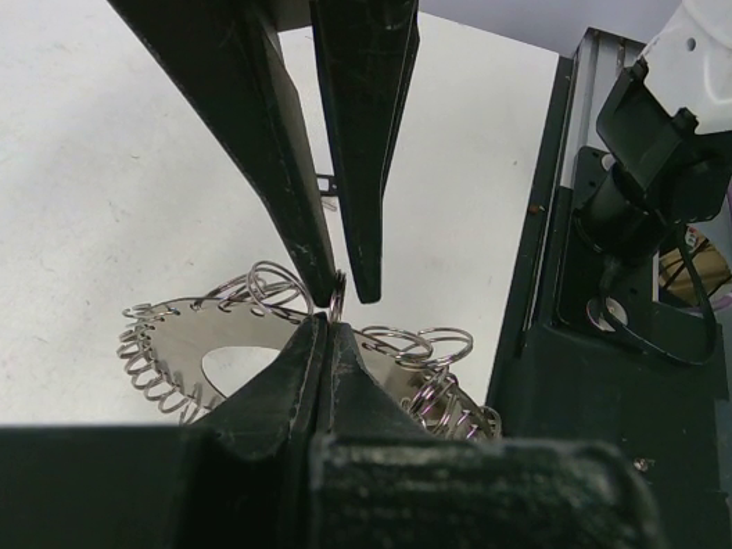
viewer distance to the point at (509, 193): 465 mm
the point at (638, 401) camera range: 370 mm
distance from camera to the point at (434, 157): 476 mm
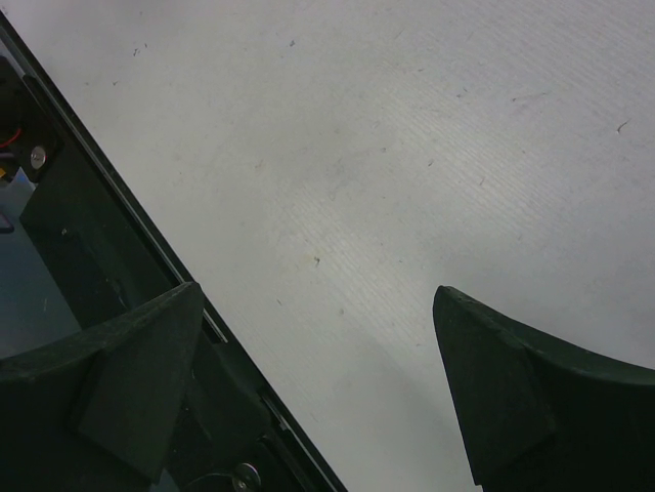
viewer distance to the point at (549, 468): 76 mm
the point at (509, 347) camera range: 90 mm
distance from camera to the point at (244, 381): 359 mm
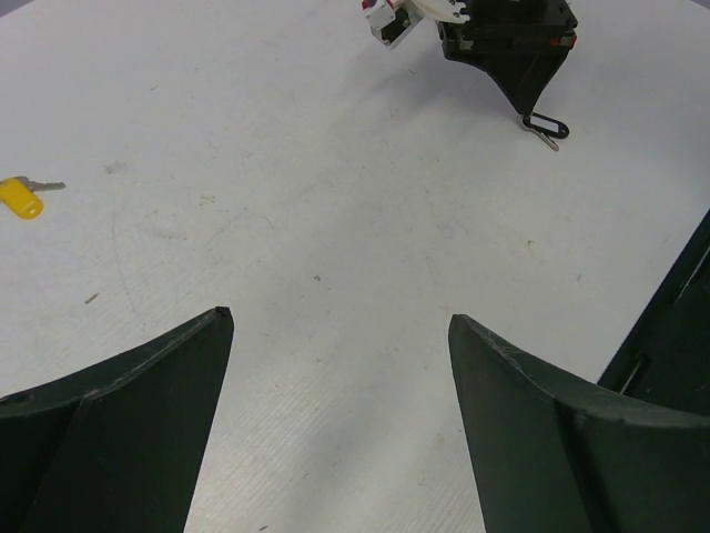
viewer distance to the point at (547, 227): 390 mm
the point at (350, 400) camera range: 326 mm
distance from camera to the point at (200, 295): 356 mm
